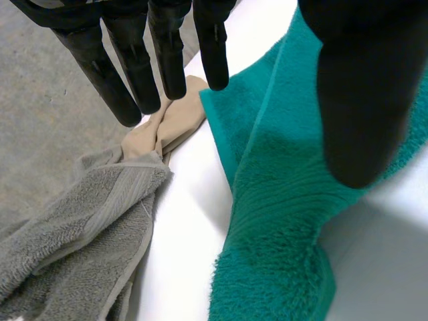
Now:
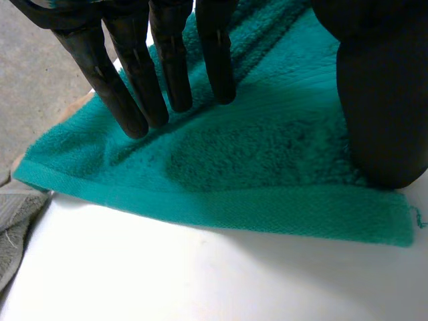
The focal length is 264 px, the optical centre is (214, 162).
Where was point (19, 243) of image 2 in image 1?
[150, 213]
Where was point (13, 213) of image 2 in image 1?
[147, 185]
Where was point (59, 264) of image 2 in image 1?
[206, 237]
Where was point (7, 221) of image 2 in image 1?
[144, 192]
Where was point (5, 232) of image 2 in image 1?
[141, 202]
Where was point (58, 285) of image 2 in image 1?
[211, 257]
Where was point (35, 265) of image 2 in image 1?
[176, 236]
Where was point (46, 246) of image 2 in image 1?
[184, 219]
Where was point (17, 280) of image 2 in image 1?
[158, 247]
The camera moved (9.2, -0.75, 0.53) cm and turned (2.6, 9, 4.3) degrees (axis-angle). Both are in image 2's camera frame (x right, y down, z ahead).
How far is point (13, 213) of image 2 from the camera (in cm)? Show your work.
In image 1: (147, 185)
Lens distortion: small
Corrected for the turn = (147, 185) rotated by (-2.6, -9, -4.3) degrees = (103, 206)
Parallax in x = 103 - 13 = 90 px
Pixels from centre = 103 - 214 = -111 px
Depth = (focal length × move right - pixels from centre × move ahead) / parallax = (264 × 9.2 - (-111) × 0.53) / 90 = (2428.8 - (-58.83)) / 90 = 2487.63 / 90 = 27.6 cm
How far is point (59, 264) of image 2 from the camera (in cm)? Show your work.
In image 1: (206, 237)
Lens distortion: small
Corrected for the turn = (206, 237) rotated by (-2.6, -9, -4.3) degrees = (170, 253)
Parallax in x = 170 - 59 = 111 px
Pixels from centre = 170 - 214 = -44 px
Depth = (focal length × move right - pixels from centre × move ahead) / parallax = (264 × 9.2 - (-44) × 0.53) / 111 = (2428.8 - (-23.32)) / 111 = 2452.12 / 111 = 22.1 cm
